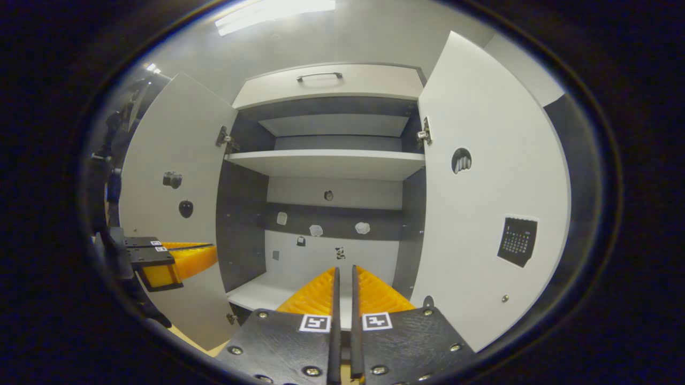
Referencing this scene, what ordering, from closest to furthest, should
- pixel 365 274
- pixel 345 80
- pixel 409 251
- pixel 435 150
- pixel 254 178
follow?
pixel 365 274 → pixel 435 150 → pixel 345 80 → pixel 409 251 → pixel 254 178

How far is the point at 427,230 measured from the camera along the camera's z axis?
0.292 metres

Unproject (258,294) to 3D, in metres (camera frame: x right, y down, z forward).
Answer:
(-0.276, 0.355, 0.416)

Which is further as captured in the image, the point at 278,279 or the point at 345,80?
the point at 278,279

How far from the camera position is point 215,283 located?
1.000 feet

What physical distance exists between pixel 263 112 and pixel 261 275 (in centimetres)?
65.3

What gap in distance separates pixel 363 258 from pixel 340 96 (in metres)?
0.552

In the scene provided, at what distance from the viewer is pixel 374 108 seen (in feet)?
1.295

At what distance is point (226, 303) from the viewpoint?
12.27 inches

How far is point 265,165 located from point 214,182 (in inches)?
6.23

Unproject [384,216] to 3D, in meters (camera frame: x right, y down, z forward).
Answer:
(0.133, 0.074, 0.559)

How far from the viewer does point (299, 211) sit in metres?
0.597

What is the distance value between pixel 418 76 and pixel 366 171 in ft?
1.153

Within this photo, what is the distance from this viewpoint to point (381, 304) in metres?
0.083

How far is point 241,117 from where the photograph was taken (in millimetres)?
397

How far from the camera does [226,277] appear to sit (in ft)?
1.183

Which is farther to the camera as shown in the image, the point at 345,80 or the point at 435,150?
the point at 345,80

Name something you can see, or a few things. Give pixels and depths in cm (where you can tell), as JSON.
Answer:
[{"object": "cabinet", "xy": [332, 214], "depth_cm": 58.2}, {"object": "calendar sticker", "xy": [517, 241]}]
